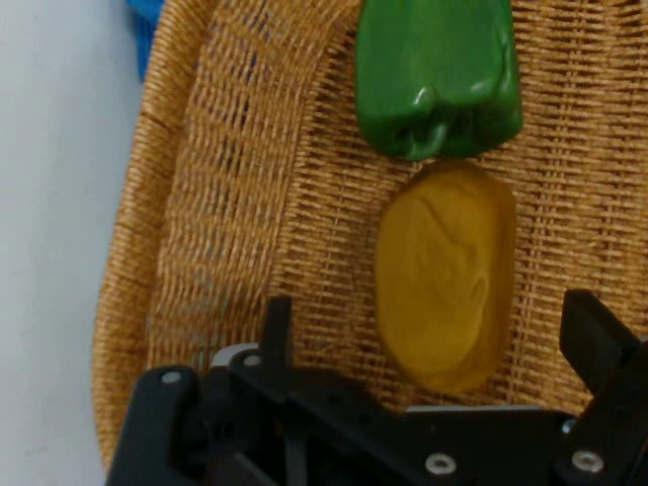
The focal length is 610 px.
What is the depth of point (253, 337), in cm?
28.7
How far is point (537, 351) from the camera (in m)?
0.256
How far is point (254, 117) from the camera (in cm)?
29.3
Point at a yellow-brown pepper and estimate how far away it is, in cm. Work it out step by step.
Pixel: (446, 274)
Opposite edges: (439, 392), (448, 162)
Size in the image = √((448 − 439)² + (392 − 162)²) = 230 px
True size ≈ 8.7 cm
Depth = focal length × true size / size in the image = 610 × 8.7 / 230 = 23.1 cm
